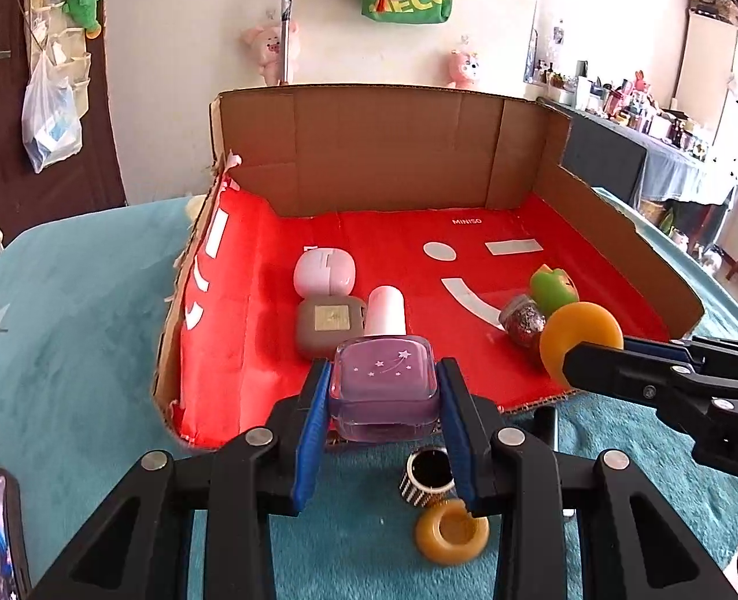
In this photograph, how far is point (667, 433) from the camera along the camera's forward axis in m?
0.18

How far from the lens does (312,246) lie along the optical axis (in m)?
0.33

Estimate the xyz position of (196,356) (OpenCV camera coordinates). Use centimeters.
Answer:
(-9.8, 3.3, 18.5)

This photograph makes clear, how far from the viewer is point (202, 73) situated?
1.01 meters

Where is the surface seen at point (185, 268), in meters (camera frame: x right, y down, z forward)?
(-0.109, -0.017, 0.191)

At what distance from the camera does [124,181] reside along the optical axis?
1.19 meters

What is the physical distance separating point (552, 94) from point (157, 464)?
5.947 feet

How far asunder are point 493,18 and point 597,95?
645 mm

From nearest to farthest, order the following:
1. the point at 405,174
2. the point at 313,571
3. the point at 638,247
the point at 313,571 < the point at 638,247 < the point at 405,174

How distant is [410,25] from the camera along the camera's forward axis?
3.467 feet

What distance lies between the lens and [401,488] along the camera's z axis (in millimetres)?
165

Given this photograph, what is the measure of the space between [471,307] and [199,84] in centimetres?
130.8

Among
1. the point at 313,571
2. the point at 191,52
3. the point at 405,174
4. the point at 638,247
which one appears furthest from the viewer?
the point at 191,52

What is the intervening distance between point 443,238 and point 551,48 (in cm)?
157.8

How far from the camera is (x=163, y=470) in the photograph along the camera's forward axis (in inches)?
2.55

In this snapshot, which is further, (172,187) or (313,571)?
(172,187)

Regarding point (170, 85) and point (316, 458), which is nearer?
point (316, 458)

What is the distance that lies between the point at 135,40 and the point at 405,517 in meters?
1.52

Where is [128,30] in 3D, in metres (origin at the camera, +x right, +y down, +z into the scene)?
(-0.898, -0.953, 0.787)

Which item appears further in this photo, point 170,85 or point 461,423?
point 170,85

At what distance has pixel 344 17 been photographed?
99.2 centimetres

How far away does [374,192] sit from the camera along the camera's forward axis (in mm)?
361

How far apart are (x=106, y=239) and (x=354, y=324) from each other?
31.6 centimetres
